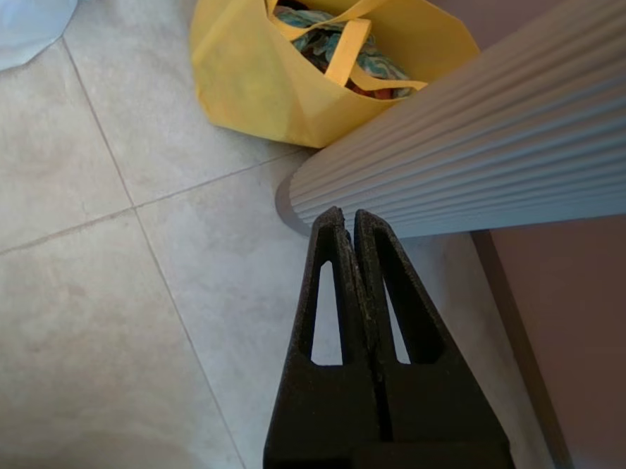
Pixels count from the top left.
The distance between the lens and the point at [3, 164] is 63.8 cm.
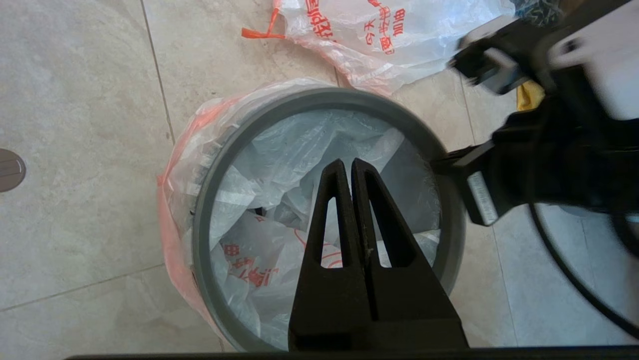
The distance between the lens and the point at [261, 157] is 24.3 cm.
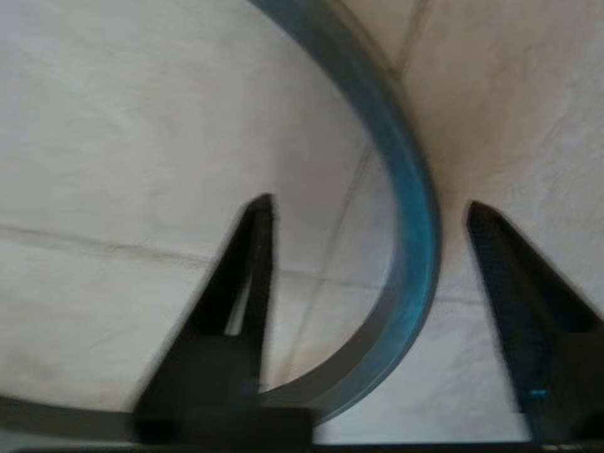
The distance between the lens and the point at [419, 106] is 11.8 cm.
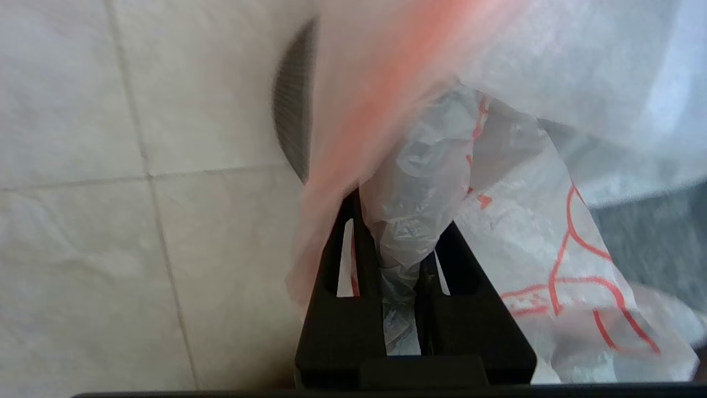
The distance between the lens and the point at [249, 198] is 38.4 cm.
